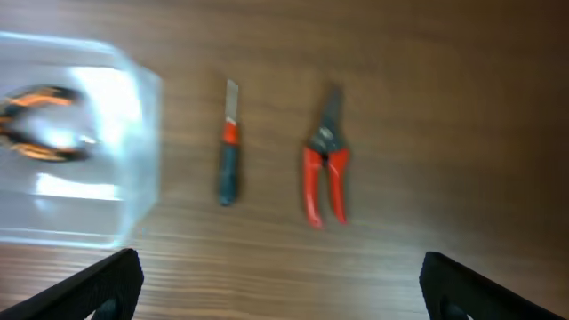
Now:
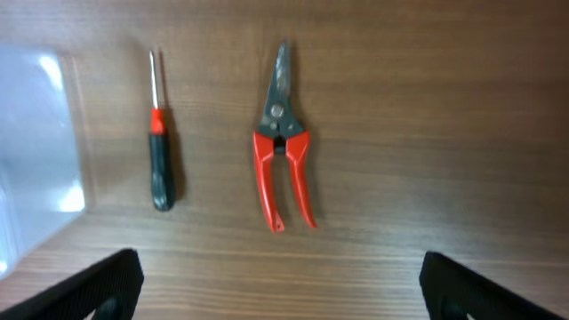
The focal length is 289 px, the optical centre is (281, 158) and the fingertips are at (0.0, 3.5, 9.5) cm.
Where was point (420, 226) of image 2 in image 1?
[420, 228]
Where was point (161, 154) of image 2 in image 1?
[232, 159]
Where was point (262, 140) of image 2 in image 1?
[313, 154]
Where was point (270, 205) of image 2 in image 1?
[314, 205]
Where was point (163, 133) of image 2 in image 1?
[235, 143]
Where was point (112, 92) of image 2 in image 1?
[191, 107]
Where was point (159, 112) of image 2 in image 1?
[234, 127]
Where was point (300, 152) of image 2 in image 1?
[340, 165]
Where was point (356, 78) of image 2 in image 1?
[382, 114]
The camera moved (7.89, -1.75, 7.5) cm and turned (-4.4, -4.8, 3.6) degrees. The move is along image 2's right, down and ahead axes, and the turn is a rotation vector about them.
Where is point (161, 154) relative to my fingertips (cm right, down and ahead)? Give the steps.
In image 1: (232, 159)
Lens distortion: small
Without the rotation = (232, 159) rotated by (4.4, 4.8, -3.6) degrees = (256, 139)
Disparity in x = 256 - 161 = 95 px
Pixels from centre = 256 - 281 = -25 px
Depth = (focal length × move right - pixels from centre × move ahead) / disparity = (289 × 7.89 - (-25) × 7.5) / 95 = (2280.21 - (-187.5)) / 95 = 2467.71 / 95 = 26.0 cm
Right of the camera = (x - centre x) × depth / focal length = (161 - 281) × 26.0 / 289 = -10.8 cm
Down from the camera = (y - centre y) × depth / focal length = (154 - 158) × 26.0 / 289 = -0.4 cm
From the fingertips = (right, down, depth) - fingertips = (-10.8, -0.4, 26.0) - (0.0, 3.5, 9.5) = (-10.8, -3.9, 16.5) cm
Between the fingers? no
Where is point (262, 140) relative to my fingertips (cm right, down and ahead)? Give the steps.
In image 1: (313, 154)
Lens distortion: small
Without the rotation = (313, 154) rotated by (4.4, 4.8, -3.6) degrees = (337, 129)
Disparity in x = 337 - 262 = 75 px
Pixels from centre = 337 - 281 = 56 px
Depth = (focal length × move right - pixels from centre × move ahead) / disparity = (289 × 7.89 - 56 × 7.5) / 75 = (2280.21 - 420) / 75 = 1860.21 / 75 = 24.8 cm
Right of the camera = (x - centre x) × depth / focal length = (262 - 281) × 24.8 / 289 = -1.6 cm
Down from the camera = (y - centre y) × depth / focal length = (140 - 158) × 24.8 / 289 = -1.5 cm
From the fingertips = (right, down, depth) - fingertips = (-1.6, -1.5, 24.8) - (0.0, 3.5, 9.5) = (-1.6, -5.0, 15.3) cm
Between the fingers? no
